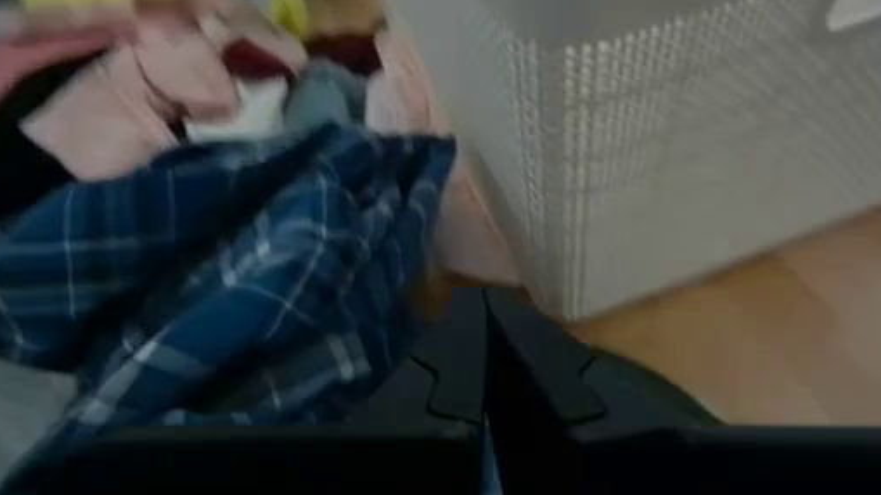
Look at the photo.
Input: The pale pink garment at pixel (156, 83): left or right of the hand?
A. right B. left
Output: B
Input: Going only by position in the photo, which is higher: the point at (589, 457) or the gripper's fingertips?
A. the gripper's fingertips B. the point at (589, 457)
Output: A
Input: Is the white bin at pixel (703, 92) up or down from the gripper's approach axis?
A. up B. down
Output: A
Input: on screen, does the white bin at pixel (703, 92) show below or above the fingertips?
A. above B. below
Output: A
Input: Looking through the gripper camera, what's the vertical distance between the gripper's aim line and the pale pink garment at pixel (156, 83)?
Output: 1.0 cm up
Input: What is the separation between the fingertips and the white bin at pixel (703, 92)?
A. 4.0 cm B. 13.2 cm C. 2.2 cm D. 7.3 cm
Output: B
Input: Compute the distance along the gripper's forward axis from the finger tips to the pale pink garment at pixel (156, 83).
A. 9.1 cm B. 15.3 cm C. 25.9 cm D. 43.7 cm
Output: C
